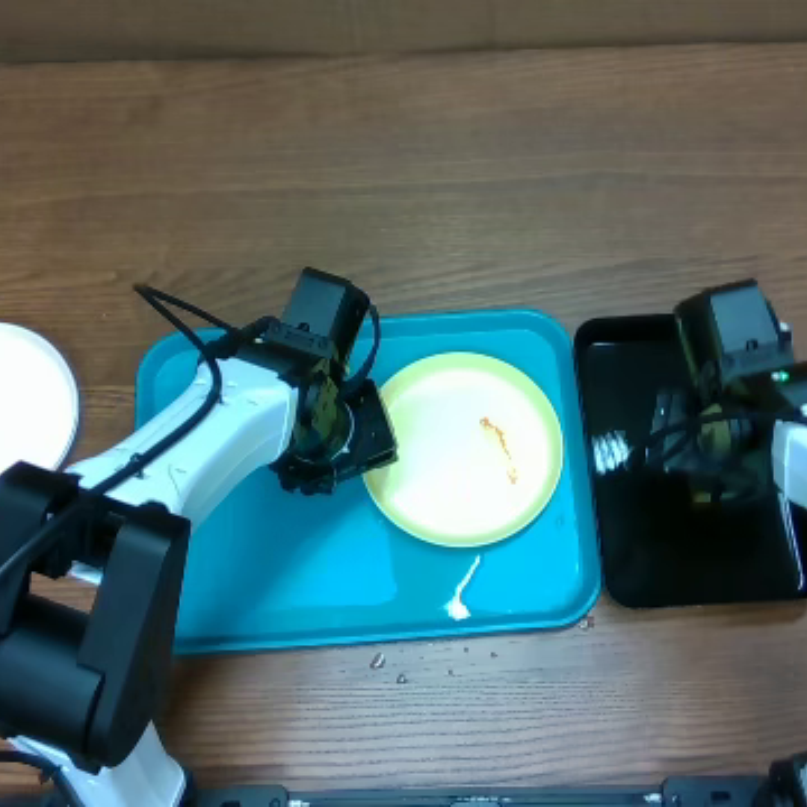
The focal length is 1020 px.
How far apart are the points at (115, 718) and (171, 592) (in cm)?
6.1
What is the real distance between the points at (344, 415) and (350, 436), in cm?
2.1
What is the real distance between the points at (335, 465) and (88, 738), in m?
0.382
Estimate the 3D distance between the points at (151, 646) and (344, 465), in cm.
35.6
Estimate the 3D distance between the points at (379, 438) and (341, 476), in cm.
4.6
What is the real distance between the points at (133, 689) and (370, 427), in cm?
38.3
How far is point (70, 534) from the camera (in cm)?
50.6
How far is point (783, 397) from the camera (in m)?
0.608
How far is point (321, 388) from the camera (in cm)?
68.0
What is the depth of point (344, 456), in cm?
81.9
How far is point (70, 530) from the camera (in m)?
0.505
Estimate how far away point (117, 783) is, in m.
0.580
